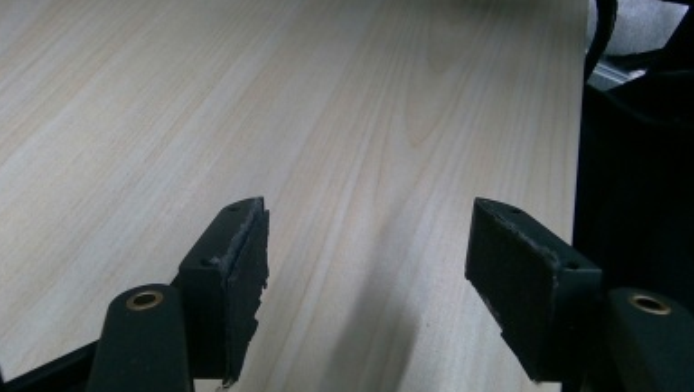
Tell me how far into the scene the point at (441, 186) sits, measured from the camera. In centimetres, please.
15.1
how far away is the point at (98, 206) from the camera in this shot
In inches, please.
4.8
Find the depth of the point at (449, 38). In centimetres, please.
19.1
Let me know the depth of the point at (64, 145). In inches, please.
5.0
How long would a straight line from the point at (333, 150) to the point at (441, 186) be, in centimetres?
4.4
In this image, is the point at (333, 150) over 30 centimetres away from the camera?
no
